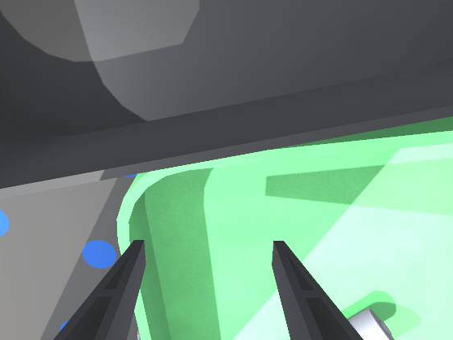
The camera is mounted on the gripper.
required vertical end effector shift to pixel (384, 85), wrist frame ... Up: 4.9 centimetres.
required vertical end effector shift to pixel (145, 93), wrist frame ... Up: 4.3 centimetres.
fingertip plane to the tray at (328, 219) ... 4.8 centimetres.
remaining TCP advance to pixel (451, 204) ... 4.8 centimetres.
left/right shift for the tray at (328, 219) ... Right: 5.8 centimetres.
pixel (384, 85) depth along approach from the fingertips ... 3.0 centimetres.
